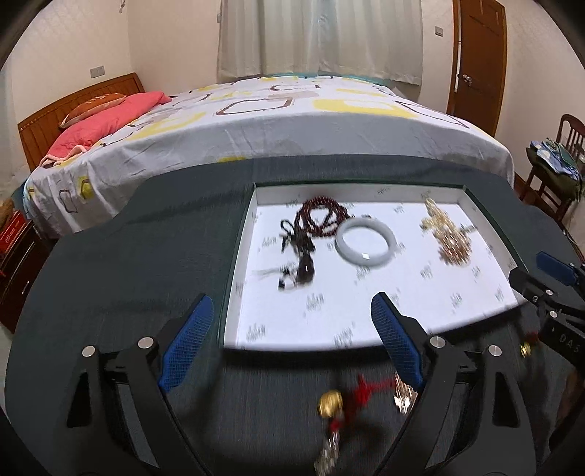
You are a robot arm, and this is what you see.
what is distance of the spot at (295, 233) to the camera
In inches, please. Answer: 10 inches.
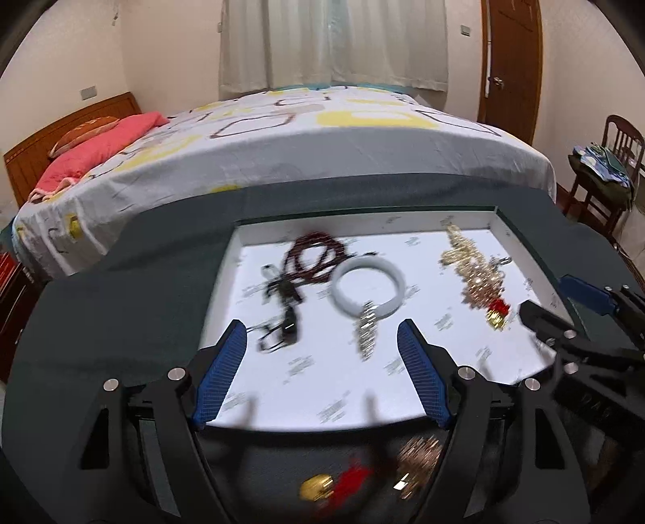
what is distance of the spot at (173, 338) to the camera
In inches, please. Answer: 8 inches.
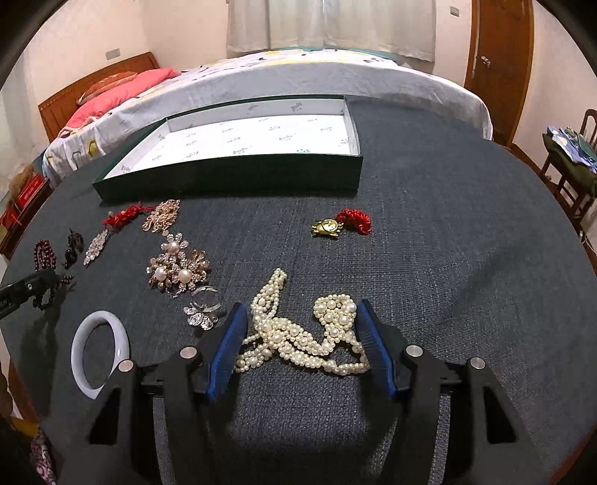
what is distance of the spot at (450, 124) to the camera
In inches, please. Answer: 14 inches.
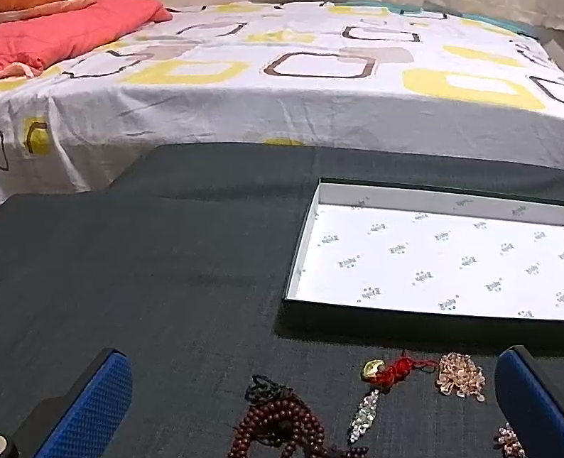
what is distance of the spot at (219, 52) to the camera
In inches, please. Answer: 40 inches.
